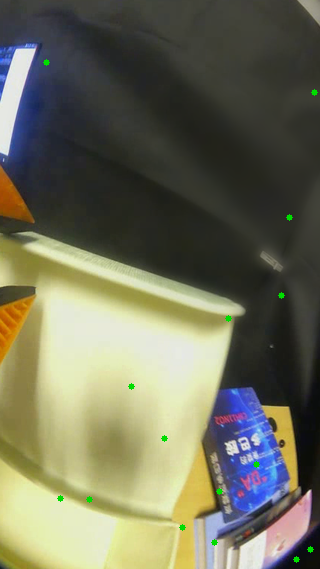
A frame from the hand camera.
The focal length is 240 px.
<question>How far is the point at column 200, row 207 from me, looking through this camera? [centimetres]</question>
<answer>62.4 cm</answer>
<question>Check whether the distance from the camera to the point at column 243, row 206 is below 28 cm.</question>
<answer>no</answer>
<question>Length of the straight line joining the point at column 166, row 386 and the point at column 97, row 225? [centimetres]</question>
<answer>58.9 cm</answer>
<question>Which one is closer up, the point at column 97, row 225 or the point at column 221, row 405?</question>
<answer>the point at column 221, row 405</answer>
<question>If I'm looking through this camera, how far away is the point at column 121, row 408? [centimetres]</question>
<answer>14.8 cm</answer>
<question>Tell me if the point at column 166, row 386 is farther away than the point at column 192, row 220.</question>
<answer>no</answer>
